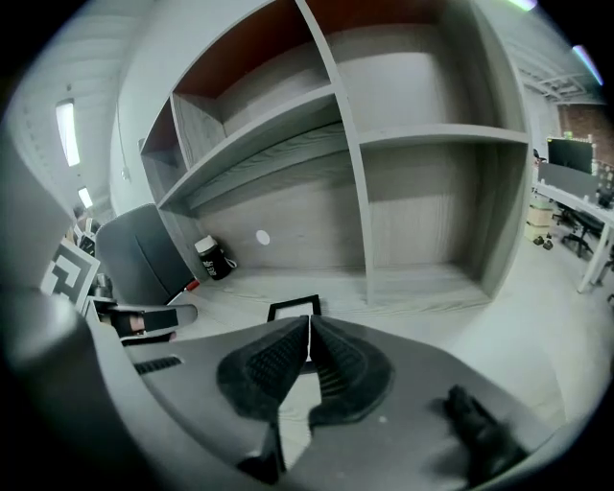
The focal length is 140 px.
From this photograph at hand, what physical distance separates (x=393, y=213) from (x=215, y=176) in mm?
464

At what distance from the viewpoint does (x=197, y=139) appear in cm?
22.6

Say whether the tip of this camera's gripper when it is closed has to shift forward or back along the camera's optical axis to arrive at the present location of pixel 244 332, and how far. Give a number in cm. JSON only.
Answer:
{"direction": "back", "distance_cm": 3.3}

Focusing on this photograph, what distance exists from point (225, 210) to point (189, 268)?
278 mm

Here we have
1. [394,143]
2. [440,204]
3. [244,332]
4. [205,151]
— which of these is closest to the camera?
[244,332]

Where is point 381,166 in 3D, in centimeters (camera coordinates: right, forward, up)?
(13.5, 23.5, 14.9)

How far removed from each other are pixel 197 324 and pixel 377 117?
61.9 cm

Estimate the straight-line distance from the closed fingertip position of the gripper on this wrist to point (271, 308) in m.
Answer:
0.22

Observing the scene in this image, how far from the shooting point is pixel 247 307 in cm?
33.0

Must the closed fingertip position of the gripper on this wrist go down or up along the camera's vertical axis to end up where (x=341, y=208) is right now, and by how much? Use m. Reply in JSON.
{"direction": "up", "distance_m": 0.134}

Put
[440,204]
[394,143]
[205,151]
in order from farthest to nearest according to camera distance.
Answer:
[205,151]
[440,204]
[394,143]

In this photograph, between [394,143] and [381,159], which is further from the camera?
[381,159]

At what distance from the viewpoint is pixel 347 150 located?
23.6cm

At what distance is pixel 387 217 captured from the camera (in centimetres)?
27.9

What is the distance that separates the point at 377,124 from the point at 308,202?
21.2 centimetres

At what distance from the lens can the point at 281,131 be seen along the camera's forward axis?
20.0 centimetres

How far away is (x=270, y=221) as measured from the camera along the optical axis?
0.39 m

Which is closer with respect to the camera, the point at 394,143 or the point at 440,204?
the point at 394,143

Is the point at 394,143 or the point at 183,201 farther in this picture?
the point at 183,201

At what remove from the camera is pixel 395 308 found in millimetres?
228

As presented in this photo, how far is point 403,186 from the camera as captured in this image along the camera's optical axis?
0.24 meters

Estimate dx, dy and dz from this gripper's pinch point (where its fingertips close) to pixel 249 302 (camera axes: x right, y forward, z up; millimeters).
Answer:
(-148, 238, -94)

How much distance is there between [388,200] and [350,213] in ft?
0.27

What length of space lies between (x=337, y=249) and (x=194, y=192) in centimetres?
51.2

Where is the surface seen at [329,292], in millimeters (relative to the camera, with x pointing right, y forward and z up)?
(44, 311, -105)

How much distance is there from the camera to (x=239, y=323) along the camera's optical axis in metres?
0.29

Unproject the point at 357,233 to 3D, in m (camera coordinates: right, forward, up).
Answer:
(0.109, 0.320, 0.028)
